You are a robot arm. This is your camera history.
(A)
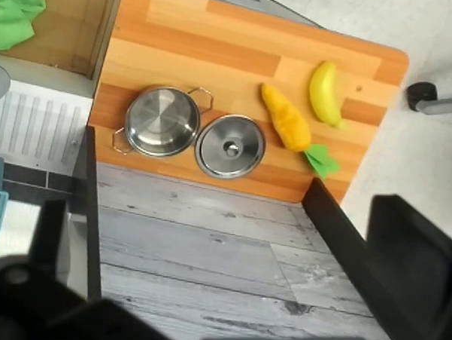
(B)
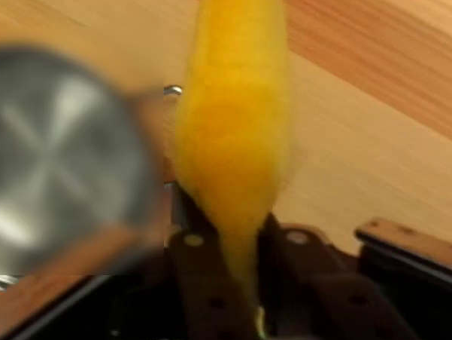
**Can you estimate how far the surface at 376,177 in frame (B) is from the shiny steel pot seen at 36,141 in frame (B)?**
13.6 centimetres

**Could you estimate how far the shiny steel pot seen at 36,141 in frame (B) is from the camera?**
22.1 centimetres

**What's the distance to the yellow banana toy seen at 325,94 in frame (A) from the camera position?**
77.6 centimetres

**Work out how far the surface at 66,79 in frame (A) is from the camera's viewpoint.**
74.0 centimetres

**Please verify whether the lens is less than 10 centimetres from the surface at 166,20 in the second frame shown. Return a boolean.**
false

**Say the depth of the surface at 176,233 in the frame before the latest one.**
67.2 centimetres

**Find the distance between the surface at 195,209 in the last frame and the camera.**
14.6 centimetres

